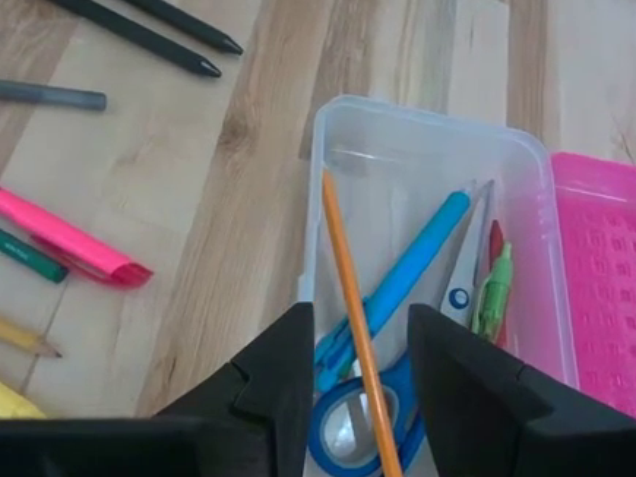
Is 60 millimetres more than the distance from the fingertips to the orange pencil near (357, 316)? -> No
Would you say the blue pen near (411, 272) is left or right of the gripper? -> Right
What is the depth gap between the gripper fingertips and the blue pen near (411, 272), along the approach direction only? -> 0.123 metres
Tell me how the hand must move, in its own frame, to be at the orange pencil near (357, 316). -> 0.008 metres right, then 0.055 metres down, then 0.097 metres forward
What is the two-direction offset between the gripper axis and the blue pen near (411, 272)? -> 0.037 metres right, then 0.044 metres down
